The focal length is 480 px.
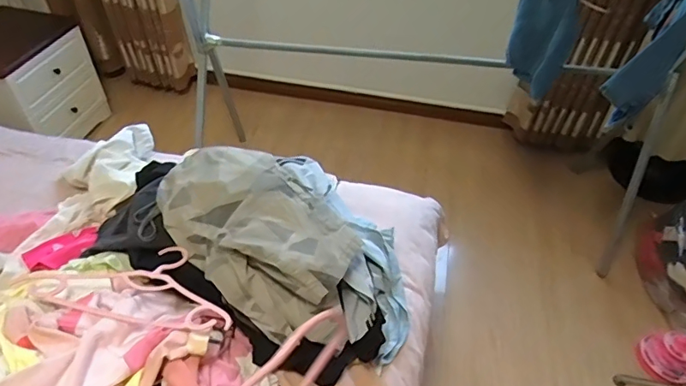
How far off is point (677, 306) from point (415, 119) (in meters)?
1.421

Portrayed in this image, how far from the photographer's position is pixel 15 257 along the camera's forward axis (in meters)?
1.159

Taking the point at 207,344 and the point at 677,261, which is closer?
the point at 207,344

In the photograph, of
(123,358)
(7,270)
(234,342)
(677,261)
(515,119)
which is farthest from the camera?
(515,119)

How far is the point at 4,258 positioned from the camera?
1155 millimetres

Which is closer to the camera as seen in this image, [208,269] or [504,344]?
[208,269]

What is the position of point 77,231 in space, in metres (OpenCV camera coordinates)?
(-0.676, 0.098, 1.221)

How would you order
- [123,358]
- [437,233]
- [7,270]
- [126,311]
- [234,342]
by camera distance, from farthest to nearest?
[437,233] > [7,270] > [234,342] > [126,311] > [123,358]

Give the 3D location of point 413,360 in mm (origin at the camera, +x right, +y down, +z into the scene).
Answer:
(161, 386, 1102)

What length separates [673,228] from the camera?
1.764 m

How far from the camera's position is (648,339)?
167.1 centimetres

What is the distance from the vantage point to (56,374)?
0.681 m

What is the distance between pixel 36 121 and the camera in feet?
6.097

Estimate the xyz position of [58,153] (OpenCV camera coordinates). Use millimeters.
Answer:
(-874, -121, 1472)

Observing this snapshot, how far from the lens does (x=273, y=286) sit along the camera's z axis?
2.843ft

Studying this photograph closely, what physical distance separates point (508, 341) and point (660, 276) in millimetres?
645

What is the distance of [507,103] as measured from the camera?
2243mm

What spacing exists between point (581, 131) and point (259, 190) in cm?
181.8

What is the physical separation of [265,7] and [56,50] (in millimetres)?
871

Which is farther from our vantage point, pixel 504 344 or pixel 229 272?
pixel 504 344

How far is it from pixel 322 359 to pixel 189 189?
422 mm

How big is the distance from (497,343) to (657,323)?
0.633m

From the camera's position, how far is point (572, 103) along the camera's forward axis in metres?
2.033
